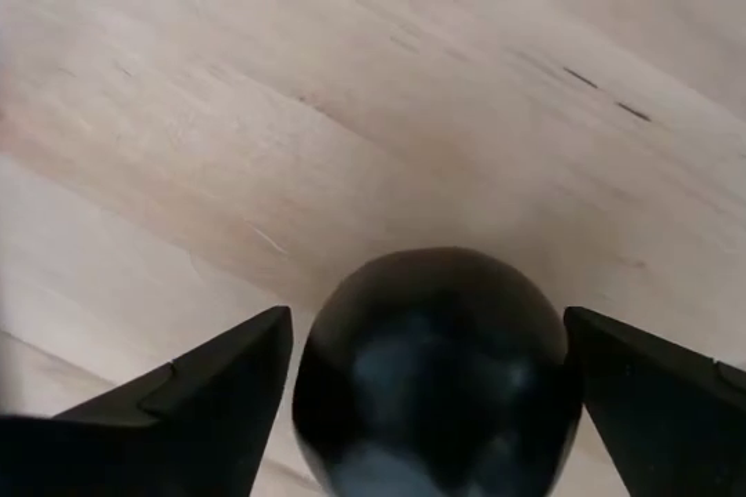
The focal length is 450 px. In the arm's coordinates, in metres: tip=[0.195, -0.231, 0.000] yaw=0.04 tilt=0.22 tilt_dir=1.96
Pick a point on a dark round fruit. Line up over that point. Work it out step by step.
Dark round fruit: at (431, 372)
Going straight down, the gripper lands at: (431, 330)
Offset right in the picture ~ 0.000 m
Offset up in the picture ~ 0.002 m
Picture right, in the arm's axes = (cos(yaw), sin(yaw)) = (cos(0.04), sin(0.04)) = (0.999, 0.040)
Picture up, in the arm's axes = (-sin(yaw), cos(yaw)) = (-0.040, 0.999)
Move = offset right * picture right + offset up * picture up = 0.000 * (0.999, 0.040) + 0.002 * (-0.040, 0.999) = (0.000, 0.002) m
Goal = tip + move = (0.195, -0.231) + (0.000, 0.002) = (0.195, -0.229) m
Length of the move = sqrt(0.000**2 + 0.002**2) = 0.002 m
Already lined up (within 0.02 m)? 0.002 < 0.02, so yes
